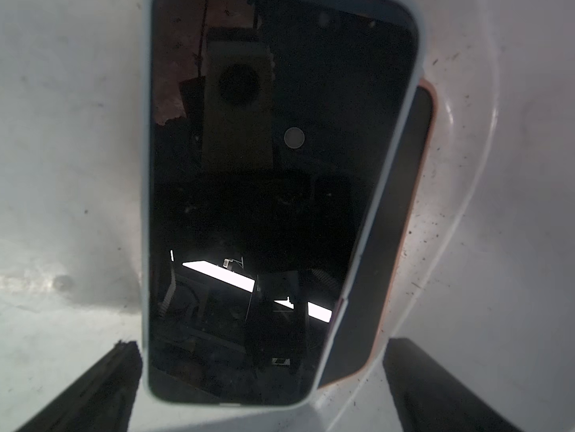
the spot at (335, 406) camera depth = 18.1 cm
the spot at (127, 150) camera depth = 7.8 cm
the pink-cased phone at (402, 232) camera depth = 13.2 cm
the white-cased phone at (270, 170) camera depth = 8.2 cm
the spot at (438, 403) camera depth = 7.4 cm
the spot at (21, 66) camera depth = 6.0 cm
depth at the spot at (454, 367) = 14.6 cm
